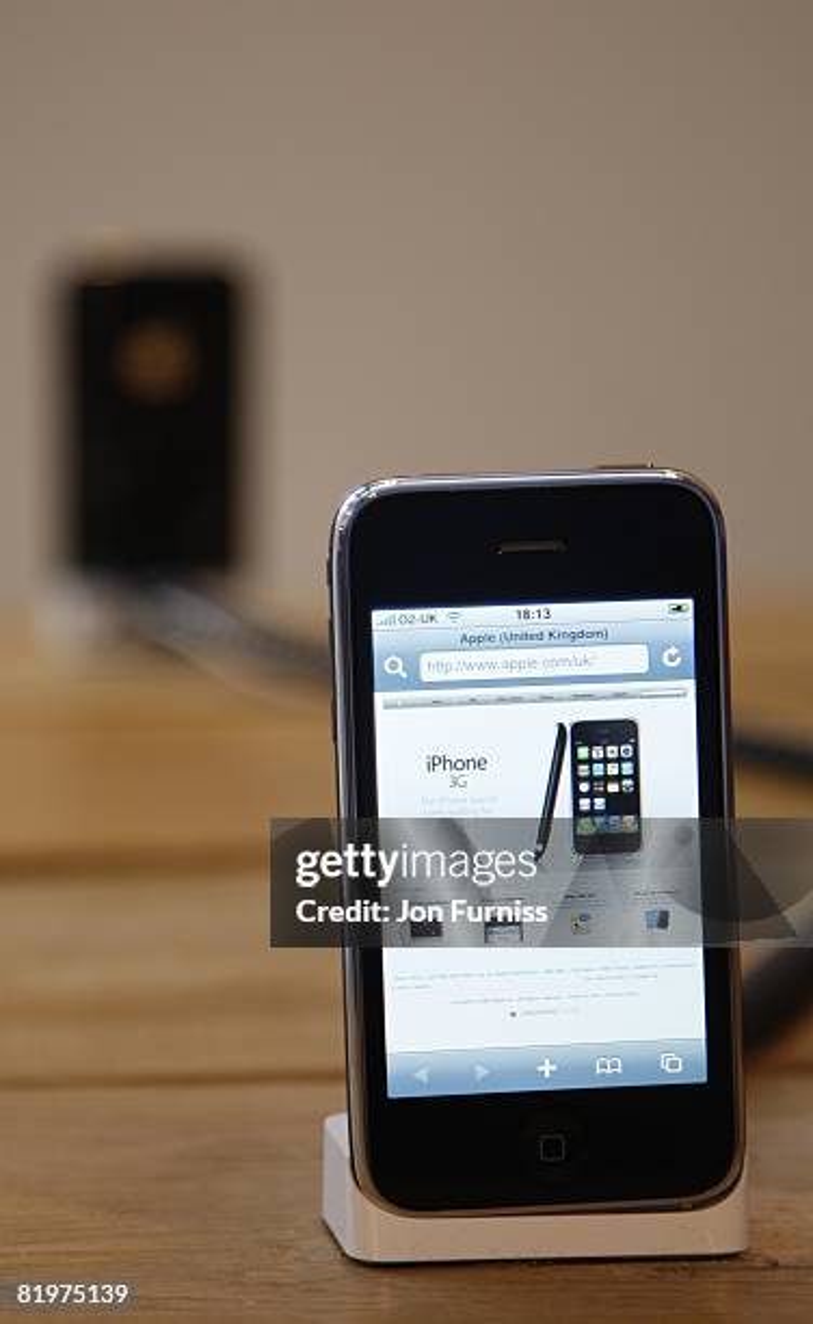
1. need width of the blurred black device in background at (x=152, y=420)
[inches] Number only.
2.8
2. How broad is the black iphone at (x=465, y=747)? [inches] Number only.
2.2
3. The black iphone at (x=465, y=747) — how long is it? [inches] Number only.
4.2
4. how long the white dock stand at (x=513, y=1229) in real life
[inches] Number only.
2.4
